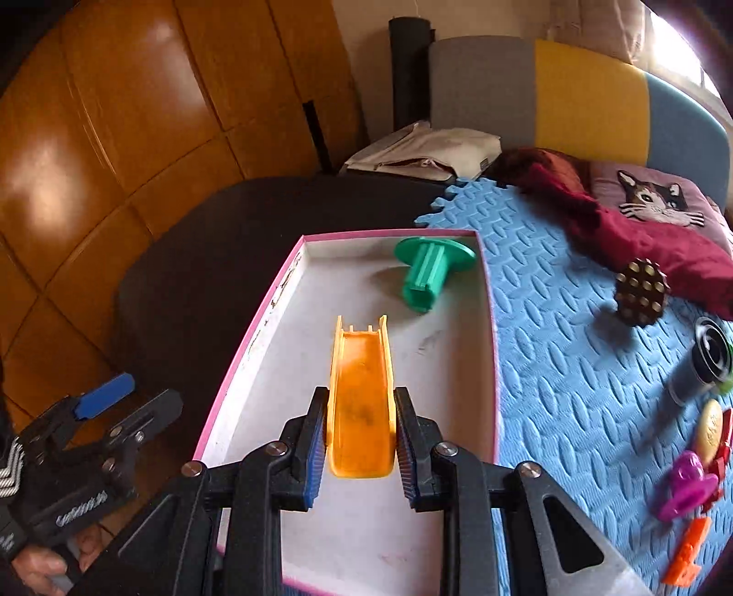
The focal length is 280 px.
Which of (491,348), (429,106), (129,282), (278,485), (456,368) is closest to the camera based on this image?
(278,485)

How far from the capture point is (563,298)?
0.211 metres

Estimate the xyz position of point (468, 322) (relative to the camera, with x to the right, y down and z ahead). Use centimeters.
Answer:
(8.7, 0.2, 21.5)

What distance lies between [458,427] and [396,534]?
80 mm

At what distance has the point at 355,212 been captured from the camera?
1.287 ft

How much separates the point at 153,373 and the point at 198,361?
0.289 ft

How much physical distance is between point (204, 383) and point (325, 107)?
3.974 feet

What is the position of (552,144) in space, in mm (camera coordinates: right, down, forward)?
(575, -524, 569)

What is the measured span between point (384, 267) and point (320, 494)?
0.211 meters

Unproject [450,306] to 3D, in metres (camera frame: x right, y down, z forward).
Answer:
(0.076, -0.011, 0.229)

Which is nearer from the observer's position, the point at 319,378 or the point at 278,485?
the point at 278,485

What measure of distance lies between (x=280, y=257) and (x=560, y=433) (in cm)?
36.8

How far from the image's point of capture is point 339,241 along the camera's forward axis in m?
0.292

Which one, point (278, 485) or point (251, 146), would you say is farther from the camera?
point (251, 146)

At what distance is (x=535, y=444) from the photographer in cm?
14.7

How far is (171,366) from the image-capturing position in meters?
0.283

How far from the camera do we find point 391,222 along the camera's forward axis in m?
0.347

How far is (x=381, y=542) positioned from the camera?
0.129 meters

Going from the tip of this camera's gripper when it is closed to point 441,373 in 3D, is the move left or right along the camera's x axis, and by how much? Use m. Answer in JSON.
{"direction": "right", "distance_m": 0.057}

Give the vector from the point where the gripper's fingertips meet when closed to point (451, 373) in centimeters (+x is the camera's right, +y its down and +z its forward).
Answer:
(6.4, 0.2, 6.3)

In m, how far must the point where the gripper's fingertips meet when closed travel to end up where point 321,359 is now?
0.101

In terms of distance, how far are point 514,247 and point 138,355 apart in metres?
0.518

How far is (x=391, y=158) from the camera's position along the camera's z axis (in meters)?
0.570

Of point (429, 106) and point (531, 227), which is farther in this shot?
point (429, 106)

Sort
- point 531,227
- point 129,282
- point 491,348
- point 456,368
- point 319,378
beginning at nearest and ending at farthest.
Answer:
point 491,348 < point 456,368 < point 319,378 < point 531,227 < point 129,282

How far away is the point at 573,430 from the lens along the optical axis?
0.143 metres

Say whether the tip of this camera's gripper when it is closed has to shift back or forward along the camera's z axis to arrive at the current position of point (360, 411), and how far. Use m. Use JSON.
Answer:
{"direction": "back", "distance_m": 0.024}
